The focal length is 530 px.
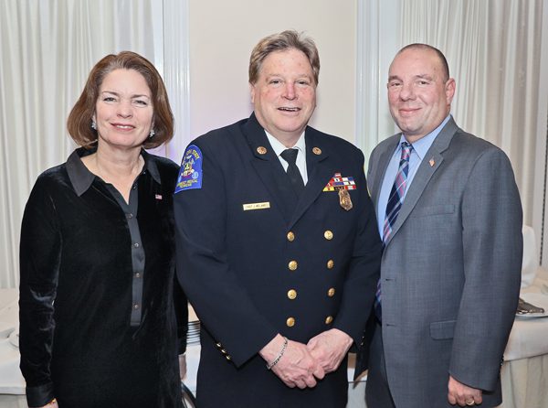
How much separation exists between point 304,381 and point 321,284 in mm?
318

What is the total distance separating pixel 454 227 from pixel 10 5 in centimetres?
288

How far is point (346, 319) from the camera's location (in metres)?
1.82

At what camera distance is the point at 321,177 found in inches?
72.6

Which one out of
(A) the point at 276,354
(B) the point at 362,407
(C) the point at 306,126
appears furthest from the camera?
(B) the point at 362,407

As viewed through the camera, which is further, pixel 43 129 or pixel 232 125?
pixel 43 129

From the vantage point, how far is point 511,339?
2.42m

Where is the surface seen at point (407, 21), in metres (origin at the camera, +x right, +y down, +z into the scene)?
(0.87, -1.19, 3.48)

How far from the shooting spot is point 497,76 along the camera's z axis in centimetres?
369

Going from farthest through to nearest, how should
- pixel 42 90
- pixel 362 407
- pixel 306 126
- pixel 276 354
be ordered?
pixel 42 90, pixel 362 407, pixel 306 126, pixel 276 354

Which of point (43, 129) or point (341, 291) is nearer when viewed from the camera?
point (341, 291)

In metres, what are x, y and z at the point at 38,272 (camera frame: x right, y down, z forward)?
(-0.74, 0.21, 1.67)

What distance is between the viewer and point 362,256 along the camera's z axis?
1.93 meters

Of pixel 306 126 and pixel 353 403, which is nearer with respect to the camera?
pixel 306 126

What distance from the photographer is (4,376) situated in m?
2.15

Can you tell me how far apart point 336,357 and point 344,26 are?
2363 millimetres

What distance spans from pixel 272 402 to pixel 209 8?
2426 mm

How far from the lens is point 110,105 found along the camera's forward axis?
1.79 meters

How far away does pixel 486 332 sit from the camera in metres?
1.75

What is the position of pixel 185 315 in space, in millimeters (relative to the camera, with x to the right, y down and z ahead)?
(-347, 437, 2098)

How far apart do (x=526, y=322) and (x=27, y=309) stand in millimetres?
2131

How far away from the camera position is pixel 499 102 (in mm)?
3725

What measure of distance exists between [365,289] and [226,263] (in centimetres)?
53
